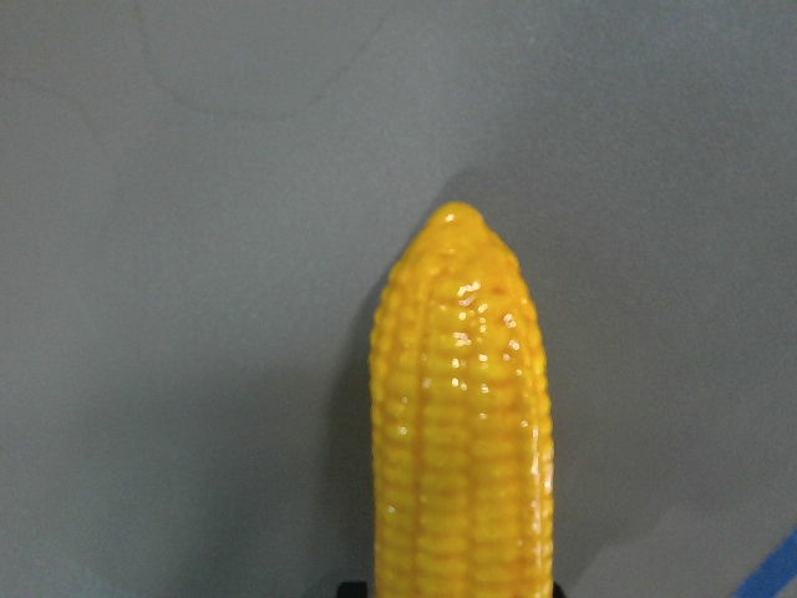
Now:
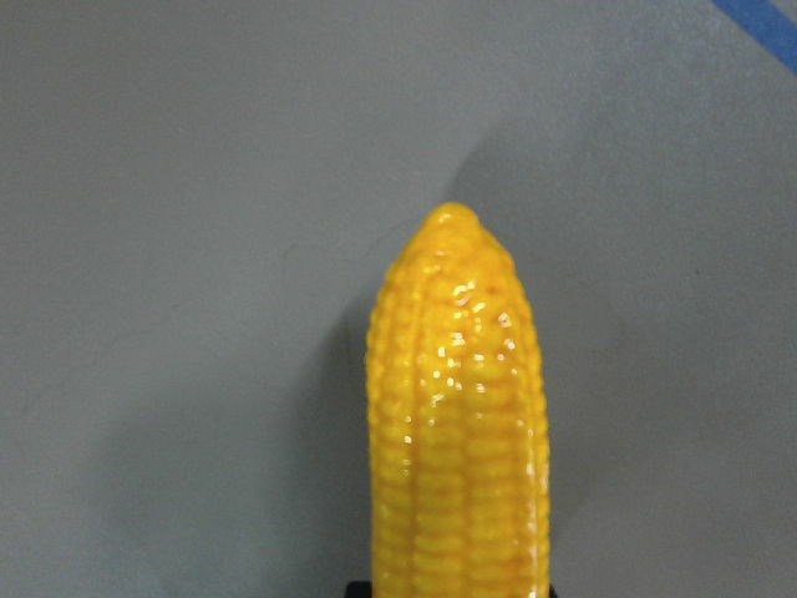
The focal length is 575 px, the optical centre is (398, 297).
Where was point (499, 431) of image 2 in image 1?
moved
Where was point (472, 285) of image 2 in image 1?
moved
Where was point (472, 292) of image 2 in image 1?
moved
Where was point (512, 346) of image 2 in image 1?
moved
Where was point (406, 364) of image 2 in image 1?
moved
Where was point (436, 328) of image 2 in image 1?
moved
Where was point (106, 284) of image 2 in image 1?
out of view
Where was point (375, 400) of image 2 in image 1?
moved
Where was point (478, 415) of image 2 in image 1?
moved
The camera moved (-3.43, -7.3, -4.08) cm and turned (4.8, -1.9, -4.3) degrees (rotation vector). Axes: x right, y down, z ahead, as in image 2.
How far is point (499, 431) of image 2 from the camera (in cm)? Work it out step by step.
In image 1: it moved, so can't triangulate
Estimated depth ≈ 12.3 cm
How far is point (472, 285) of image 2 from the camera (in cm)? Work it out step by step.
In image 1: it moved, so can't triangulate
Estimated depth ≈ 12.9 cm
